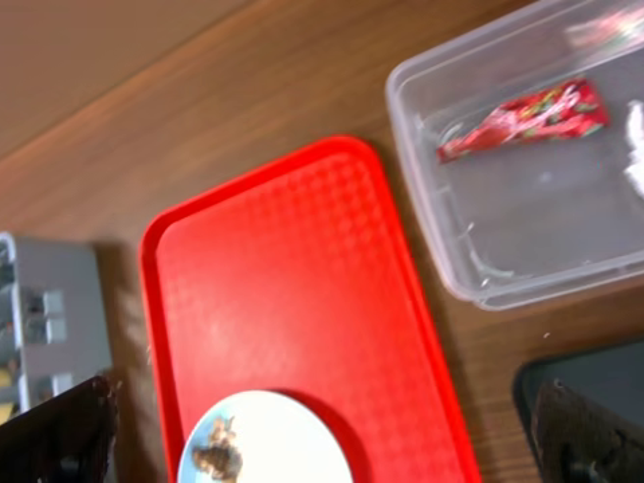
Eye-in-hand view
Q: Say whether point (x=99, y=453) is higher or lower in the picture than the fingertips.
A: lower
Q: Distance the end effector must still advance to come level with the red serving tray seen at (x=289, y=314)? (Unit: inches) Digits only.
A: 11.6
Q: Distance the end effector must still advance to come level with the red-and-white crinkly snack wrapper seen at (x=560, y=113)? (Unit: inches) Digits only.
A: 12.1
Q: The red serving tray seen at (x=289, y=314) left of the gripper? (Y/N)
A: Y
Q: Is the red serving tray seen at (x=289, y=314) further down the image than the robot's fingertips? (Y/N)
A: N
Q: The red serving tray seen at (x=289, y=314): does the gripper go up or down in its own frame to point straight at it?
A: down
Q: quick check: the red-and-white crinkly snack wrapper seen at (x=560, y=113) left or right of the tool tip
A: right
